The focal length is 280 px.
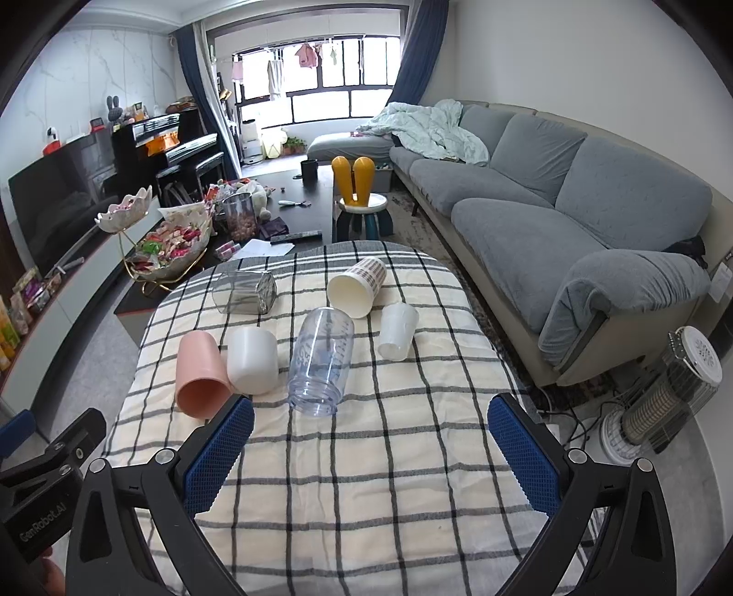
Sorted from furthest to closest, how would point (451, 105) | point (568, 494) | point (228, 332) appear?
point (451, 105), point (228, 332), point (568, 494)

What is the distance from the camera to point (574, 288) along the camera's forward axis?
455 mm

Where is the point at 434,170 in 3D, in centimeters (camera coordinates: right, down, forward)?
(34.6, -78.3, 135.6)

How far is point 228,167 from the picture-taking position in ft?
8.70

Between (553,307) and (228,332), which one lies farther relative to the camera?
(553,307)

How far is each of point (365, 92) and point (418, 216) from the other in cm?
341.0

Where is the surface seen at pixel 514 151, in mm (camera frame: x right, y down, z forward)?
(886, -1019, 1366)

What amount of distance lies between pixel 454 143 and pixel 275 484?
2111 millimetres

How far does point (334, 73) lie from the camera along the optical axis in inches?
126.62

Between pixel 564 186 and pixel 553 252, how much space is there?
679 mm

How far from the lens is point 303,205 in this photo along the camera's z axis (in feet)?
3.42

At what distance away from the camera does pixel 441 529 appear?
0.21m

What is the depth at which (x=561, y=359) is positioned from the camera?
1.864 feet

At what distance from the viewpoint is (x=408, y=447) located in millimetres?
285

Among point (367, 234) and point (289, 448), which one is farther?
point (367, 234)

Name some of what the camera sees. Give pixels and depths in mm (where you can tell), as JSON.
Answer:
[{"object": "checked tablecloth", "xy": [367, 481], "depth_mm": 257}, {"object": "white cup", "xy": [253, 360], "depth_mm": 311}, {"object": "patterned paper cup", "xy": [357, 287], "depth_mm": 399}, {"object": "grey glass", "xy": [244, 291]}, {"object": "small translucent cup", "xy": [398, 330], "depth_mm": 357}, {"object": "clear cup", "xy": [322, 361]}]

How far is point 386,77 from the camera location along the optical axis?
3.34 m

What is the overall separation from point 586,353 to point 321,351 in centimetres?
57.1
